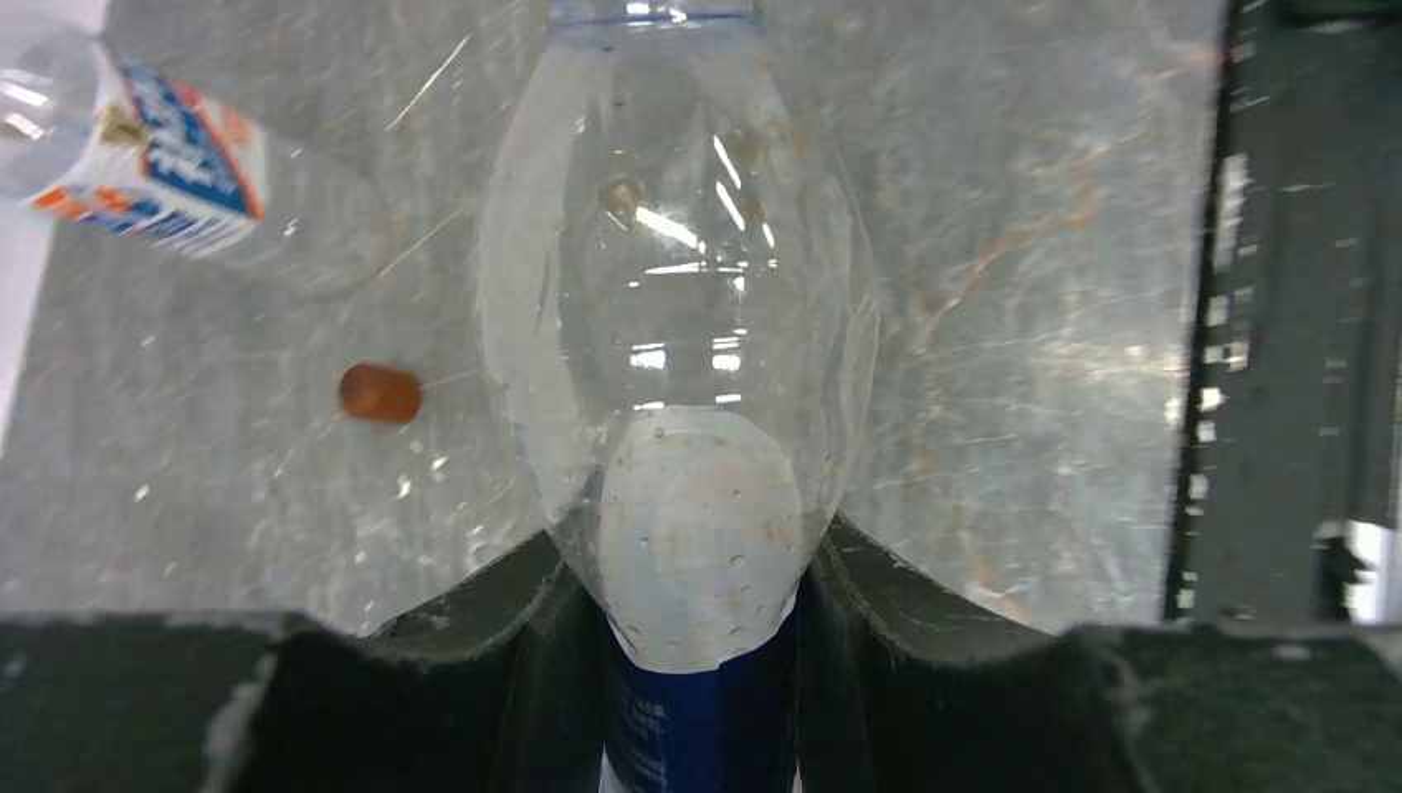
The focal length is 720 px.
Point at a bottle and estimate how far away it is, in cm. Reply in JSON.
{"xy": [133, 156], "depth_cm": 27.5}
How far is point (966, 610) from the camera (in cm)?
8.0
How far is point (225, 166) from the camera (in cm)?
30.9
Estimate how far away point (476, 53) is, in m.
0.399
